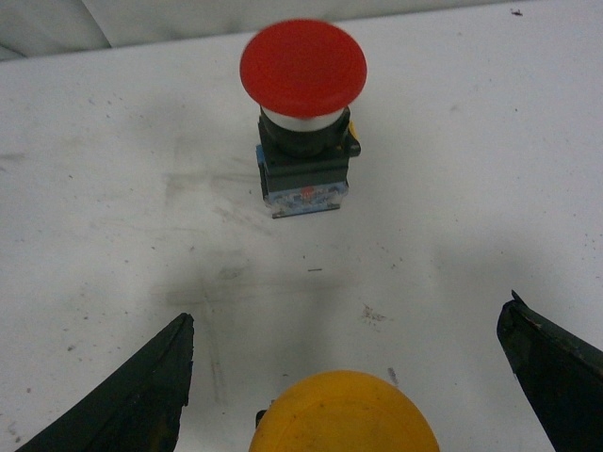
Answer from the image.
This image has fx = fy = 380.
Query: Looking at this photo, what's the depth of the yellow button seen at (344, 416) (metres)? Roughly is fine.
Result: The yellow button seen at (344, 416) sits about 0.07 m away.
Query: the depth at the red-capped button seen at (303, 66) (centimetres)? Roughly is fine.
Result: It's roughly 11 cm from the lens.
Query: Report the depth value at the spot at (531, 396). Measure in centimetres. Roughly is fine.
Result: It's 9 cm away.
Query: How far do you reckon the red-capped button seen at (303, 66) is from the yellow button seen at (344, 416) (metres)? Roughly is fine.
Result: Around 0.09 m, point to point.
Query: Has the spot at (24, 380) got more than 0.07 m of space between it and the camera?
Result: yes
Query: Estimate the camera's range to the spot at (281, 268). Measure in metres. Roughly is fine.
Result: About 0.16 m.
